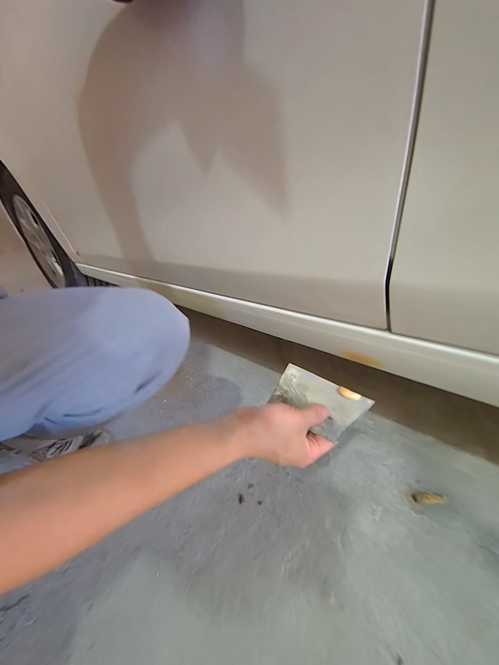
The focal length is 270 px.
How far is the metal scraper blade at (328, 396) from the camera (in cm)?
34.6
